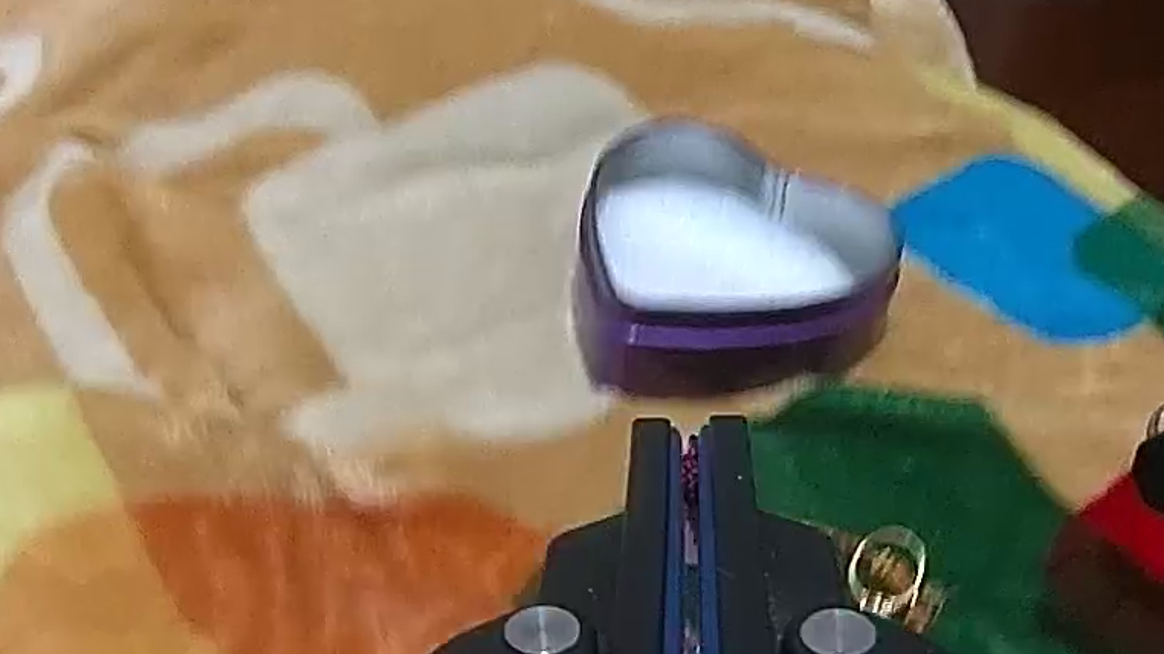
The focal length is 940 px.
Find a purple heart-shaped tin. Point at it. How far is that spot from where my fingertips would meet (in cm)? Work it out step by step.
Where the fingertips would meet: pixel (690, 456), depth ~ 13.1 cm
Purple heart-shaped tin: pixel (730, 269), depth ~ 29.0 cm
Ahead = object depth - fingertip depth = 29.0 - 13.1 = 15.9 cm
Right of the fingertips ~ 1.2 cm
Down from the fingertips ~ -1.7 cm
Distance = sqrt(ahead**2 + right**2 + down**2) = sqrt(15.9**2 + 1.2**2 + (-1.7)**2) = 16.0 cm
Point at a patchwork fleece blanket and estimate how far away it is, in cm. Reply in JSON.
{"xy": [161, 139], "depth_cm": 29.6}
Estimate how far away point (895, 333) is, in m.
0.301
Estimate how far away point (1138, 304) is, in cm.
33.1
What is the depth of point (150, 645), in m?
0.144
